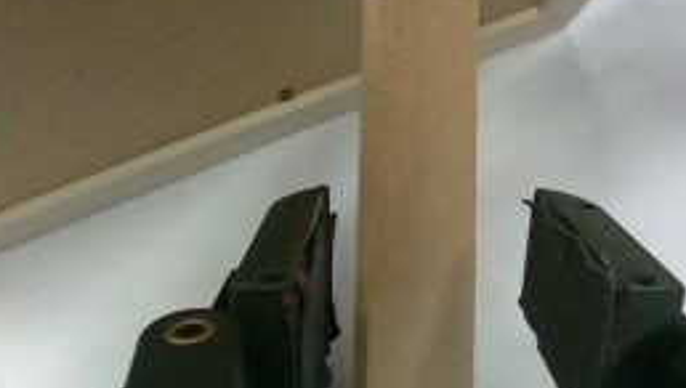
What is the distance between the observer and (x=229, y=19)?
6.01 inches

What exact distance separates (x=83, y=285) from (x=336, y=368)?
8.9cm

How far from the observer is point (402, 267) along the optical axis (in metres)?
0.082

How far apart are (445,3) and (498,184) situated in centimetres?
11.8

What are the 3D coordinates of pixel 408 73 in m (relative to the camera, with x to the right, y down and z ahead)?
(0.010, -0.018, 0.085)

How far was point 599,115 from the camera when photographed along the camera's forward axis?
0.692ft

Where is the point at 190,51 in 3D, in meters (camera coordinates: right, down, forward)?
(-0.041, -0.038, 0.158)

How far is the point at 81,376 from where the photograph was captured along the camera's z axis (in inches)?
6.91

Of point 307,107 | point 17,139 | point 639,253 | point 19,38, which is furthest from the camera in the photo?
point 307,107

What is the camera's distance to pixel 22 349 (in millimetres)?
182

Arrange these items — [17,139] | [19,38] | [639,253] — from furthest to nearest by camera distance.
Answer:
[17,139]
[19,38]
[639,253]

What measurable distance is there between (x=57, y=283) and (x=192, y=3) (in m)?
0.109

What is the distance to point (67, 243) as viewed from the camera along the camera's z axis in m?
0.202

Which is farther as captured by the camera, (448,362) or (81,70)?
(81,70)

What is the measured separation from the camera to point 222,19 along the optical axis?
0.151 metres

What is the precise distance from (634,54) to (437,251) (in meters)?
0.185

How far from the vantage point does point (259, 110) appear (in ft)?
0.675

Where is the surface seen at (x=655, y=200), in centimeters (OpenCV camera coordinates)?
(10.6, 0.2, 18.9)

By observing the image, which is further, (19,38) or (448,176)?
(19,38)

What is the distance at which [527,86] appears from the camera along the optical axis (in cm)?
22.3

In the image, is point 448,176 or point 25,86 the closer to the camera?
point 448,176
